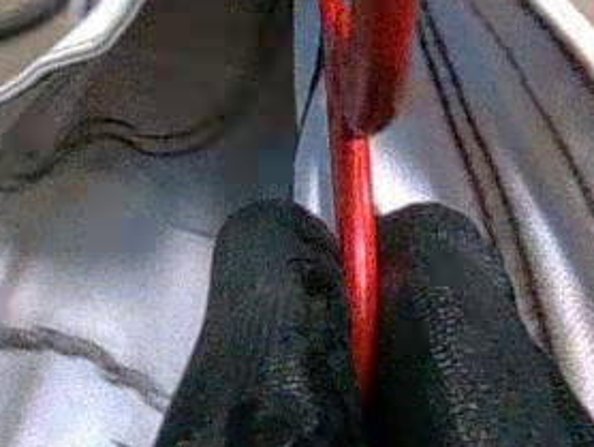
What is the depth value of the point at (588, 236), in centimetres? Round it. The camera is 10 cm from the point at (588, 236).
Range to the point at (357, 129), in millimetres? Depth: 77 mm.
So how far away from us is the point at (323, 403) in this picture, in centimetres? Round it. 6 cm.
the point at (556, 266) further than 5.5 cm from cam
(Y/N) Y
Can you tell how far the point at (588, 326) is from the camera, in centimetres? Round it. 10 cm from the camera.
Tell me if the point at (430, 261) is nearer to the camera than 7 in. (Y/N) Y
